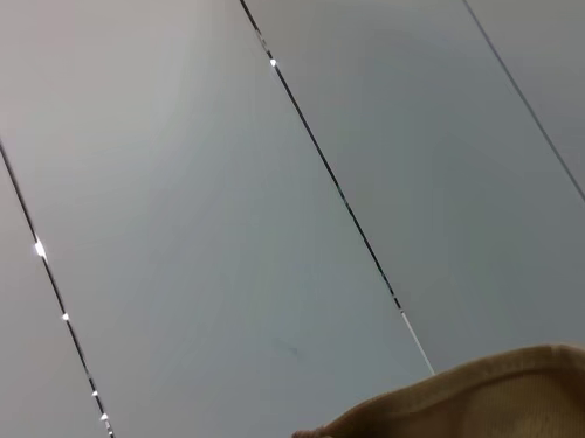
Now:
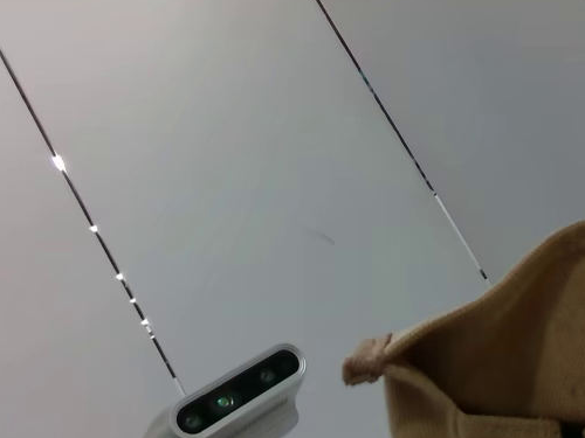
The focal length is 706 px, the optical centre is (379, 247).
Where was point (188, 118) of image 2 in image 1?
[173, 219]
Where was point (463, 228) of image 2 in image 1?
[427, 346]
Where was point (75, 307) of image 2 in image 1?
[36, 396]
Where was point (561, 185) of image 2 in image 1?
[522, 313]
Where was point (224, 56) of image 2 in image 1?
[213, 165]
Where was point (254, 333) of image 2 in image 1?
[212, 436]
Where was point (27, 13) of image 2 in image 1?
[31, 108]
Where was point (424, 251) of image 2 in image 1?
[387, 366]
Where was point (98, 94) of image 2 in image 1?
[89, 189]
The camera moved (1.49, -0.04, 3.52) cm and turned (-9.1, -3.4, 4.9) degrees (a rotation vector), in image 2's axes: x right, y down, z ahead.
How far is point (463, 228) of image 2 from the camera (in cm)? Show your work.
In image 1: (427, 346)
Lens distortion: small
With the camera's turn undone = (427, 346) rotated by (9.1, 3.4, -4.9) degrees = (472, 227)
Parallax in x = 472 - 463 = 9 px, too small to triangulate
Estimated depth ≈ 89.9 cm
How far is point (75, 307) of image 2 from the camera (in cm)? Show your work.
In image 1: (36, 396)
Lens distortion: small
With the camera's turn undone = (36, 396) rotated by (9.1, 3.4, -4.9) degrees = (102, 305)
Parallax in x = 102 - 75 = 27 px
Pixels from centre = 102 - 379 = -277 px
Depth = (focal length × move right - pixels from centre × move ahead) / parallax = (706 × 1.49 - (-277) × 3.52) / 27 = (1051.94 - (-975.04)) / 27 = 2026.98 / 27 = 75.1 cm
